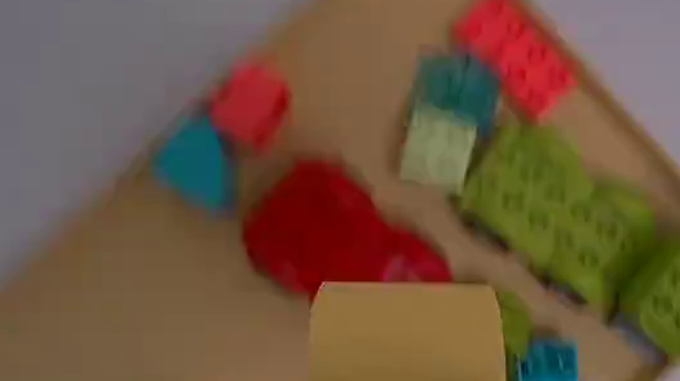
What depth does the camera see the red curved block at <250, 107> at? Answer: 22.4 cm
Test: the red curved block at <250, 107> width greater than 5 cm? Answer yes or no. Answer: No
